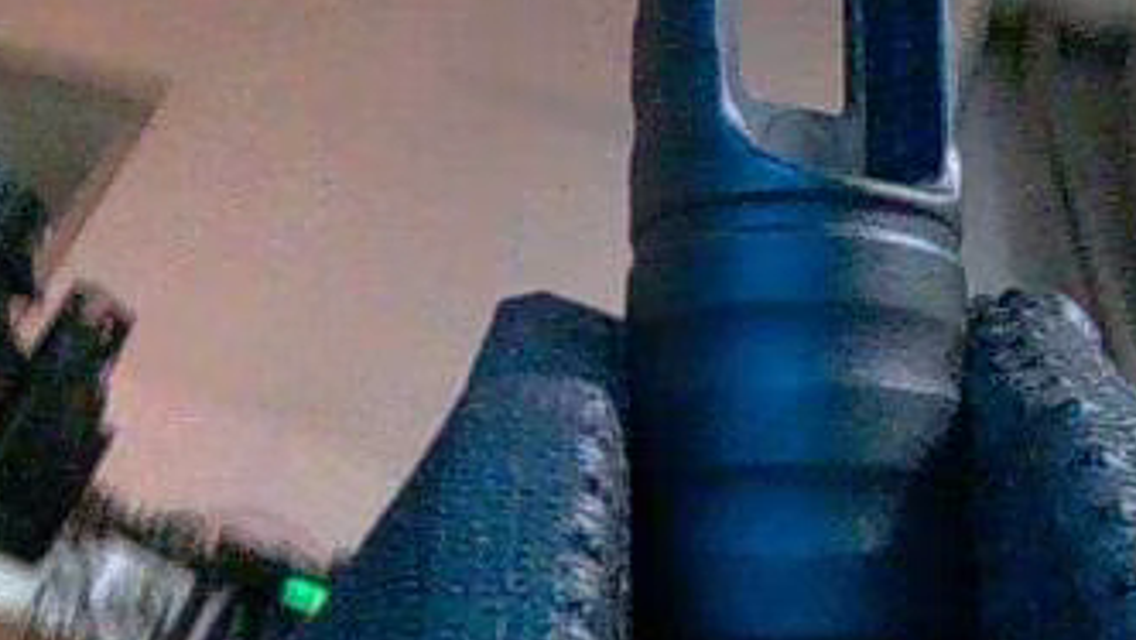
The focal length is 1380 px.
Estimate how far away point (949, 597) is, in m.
0.082
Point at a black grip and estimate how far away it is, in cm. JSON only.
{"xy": [798, 309], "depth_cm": 8.3}
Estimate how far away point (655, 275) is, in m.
0.087
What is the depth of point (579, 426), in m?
0.078
